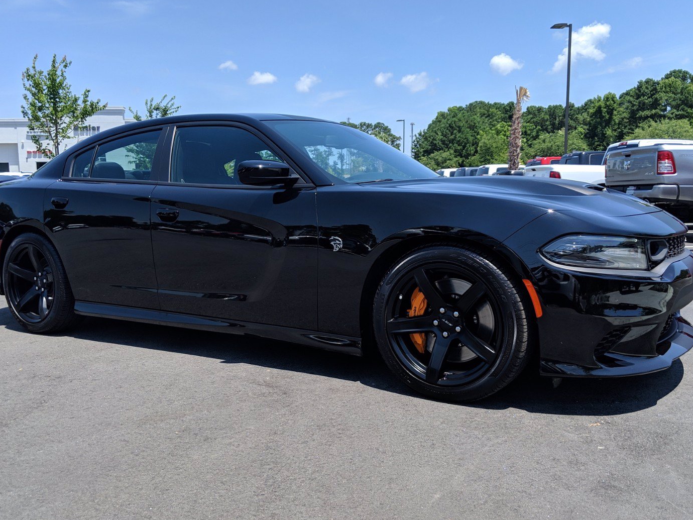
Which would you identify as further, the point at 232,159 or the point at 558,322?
the point at 232,159

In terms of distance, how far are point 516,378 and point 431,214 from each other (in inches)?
35.8

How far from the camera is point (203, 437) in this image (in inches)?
110

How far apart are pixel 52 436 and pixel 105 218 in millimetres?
1716

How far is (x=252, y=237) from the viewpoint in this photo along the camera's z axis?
3581 mm

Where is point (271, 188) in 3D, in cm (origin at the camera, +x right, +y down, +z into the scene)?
(-42, -40, 362)

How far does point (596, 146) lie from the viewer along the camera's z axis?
70717mm

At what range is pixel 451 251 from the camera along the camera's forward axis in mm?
3047

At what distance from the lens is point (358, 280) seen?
10.8 ft

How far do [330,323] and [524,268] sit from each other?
106cm

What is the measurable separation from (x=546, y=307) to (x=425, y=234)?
657 millimetres

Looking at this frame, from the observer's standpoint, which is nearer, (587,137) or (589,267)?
(589,267)

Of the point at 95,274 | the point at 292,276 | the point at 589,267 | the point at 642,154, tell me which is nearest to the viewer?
the point at 589,267

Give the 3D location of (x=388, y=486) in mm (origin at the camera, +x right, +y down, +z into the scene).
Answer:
(153, 815, 2317)

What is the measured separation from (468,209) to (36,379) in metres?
2.59

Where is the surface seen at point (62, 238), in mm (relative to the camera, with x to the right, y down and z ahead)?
(-1932, -146, 4405)

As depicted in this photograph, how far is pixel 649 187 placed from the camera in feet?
34.2

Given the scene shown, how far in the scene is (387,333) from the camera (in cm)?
322

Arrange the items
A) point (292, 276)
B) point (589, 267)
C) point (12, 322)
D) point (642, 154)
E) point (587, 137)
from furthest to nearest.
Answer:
1. point (587, 137)
2. point (642, 154)
3. point (12, 322)
4. point (292, 276)
5. point (589, 267)

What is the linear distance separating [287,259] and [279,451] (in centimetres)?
115

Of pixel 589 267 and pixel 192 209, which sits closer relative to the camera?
pixel 589 267

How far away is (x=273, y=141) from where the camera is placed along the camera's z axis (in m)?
3.73

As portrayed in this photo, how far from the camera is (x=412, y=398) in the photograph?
10.6ft
